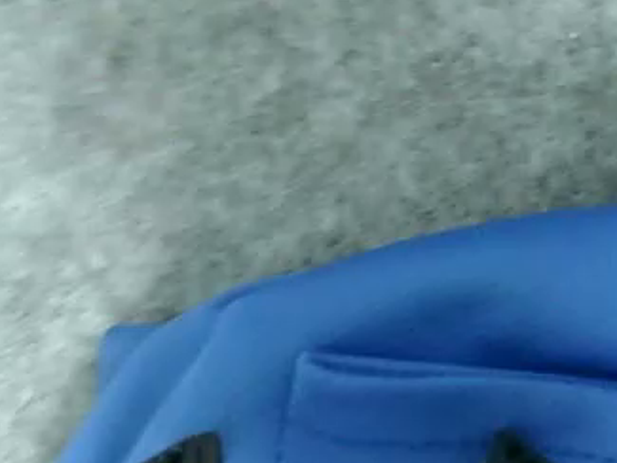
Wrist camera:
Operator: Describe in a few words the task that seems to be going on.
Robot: Handling a piece of cloth
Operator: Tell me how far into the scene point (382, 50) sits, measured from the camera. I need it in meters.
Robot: around 0.165 m
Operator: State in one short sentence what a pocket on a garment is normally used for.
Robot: It is used for holding small items.
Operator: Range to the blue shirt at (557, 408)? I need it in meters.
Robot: around 0.129 m
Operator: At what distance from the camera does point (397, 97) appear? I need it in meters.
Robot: around 0.165 m
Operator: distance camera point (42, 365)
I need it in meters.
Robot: around 0.173 m
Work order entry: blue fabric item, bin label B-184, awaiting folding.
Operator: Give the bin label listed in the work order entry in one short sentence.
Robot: The bin label is B-184.
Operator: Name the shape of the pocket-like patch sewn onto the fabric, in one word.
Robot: Rectangular
